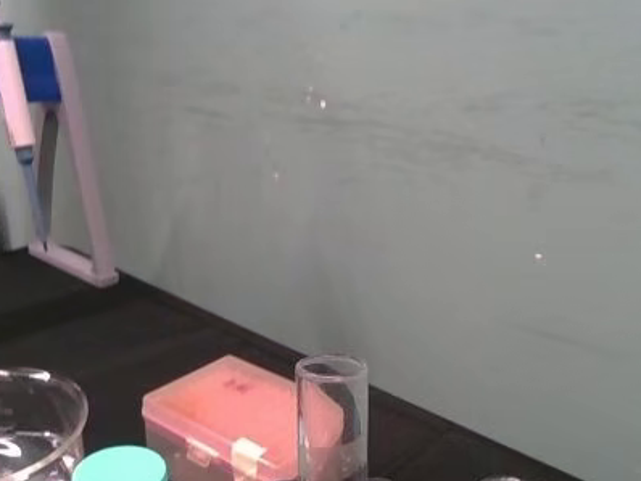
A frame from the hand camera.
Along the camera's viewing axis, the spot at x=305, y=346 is 39.6 inches out.
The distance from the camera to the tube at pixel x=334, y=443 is 5.9 inches.
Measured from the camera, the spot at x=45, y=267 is 30.6 inches away.
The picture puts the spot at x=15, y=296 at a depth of 26.9 inches.
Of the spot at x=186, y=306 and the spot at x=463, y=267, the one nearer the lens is the spot at x=186, y=306.
